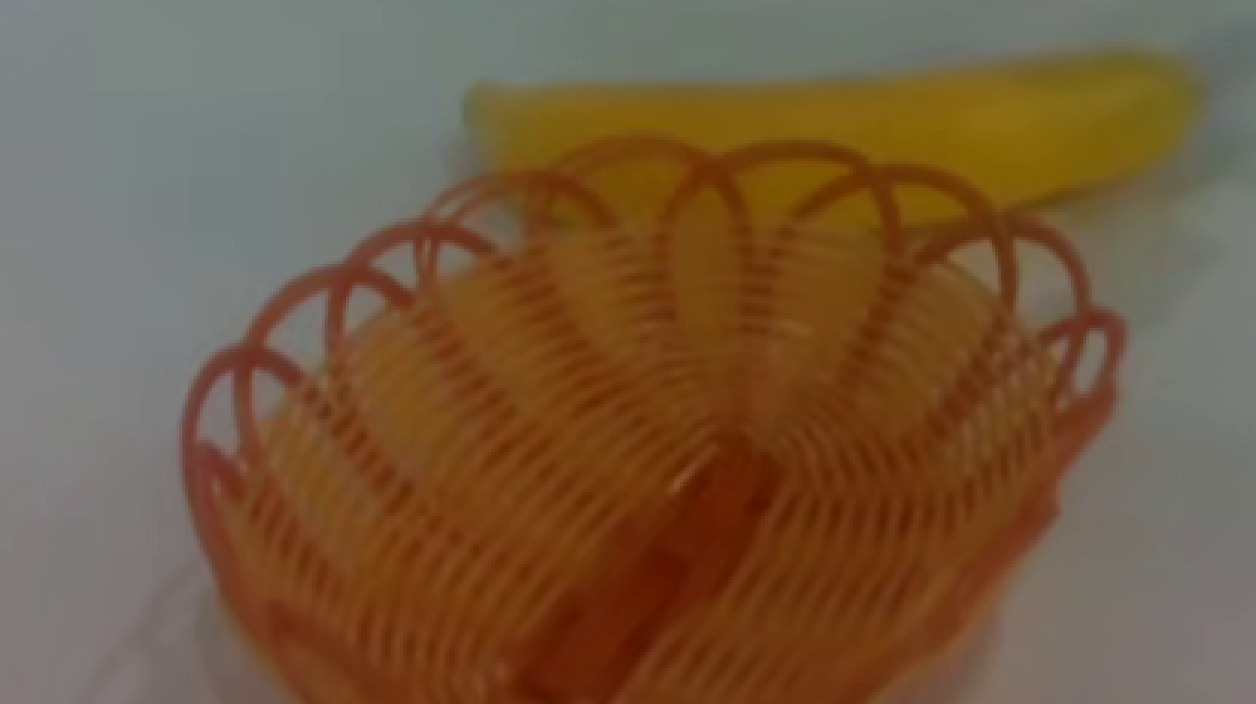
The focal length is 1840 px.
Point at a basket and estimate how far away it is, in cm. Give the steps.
Position in the image: (590, 511)
Edges: (186, 473), (1060, 473)
Span in pixels = 1060 − 186 = 874 px
Real span ≈ 13.8 cm
Distance from the camera = focal length × real span / span in pixels = 1840 × 13.8 / 874 = 29.1 cm
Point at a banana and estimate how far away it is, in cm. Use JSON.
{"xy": [1048, 125], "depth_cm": 44.1}
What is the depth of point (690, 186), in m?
0.409
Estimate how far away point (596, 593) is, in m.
0.303
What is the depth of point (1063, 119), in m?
0.443
